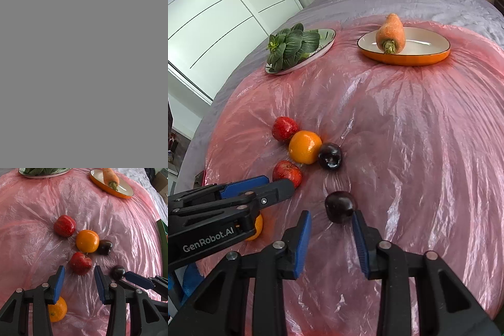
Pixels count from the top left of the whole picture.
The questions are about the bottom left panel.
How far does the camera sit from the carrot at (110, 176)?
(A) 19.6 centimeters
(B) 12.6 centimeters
A
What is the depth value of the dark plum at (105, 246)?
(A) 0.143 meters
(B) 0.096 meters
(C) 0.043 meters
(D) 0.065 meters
A
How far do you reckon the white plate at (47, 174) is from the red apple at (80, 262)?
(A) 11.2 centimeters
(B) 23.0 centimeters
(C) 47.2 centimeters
B
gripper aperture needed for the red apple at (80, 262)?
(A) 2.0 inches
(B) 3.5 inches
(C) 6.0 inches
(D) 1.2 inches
D
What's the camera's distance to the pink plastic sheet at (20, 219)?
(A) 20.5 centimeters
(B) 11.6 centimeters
B
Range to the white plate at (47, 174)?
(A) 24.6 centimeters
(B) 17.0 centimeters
B
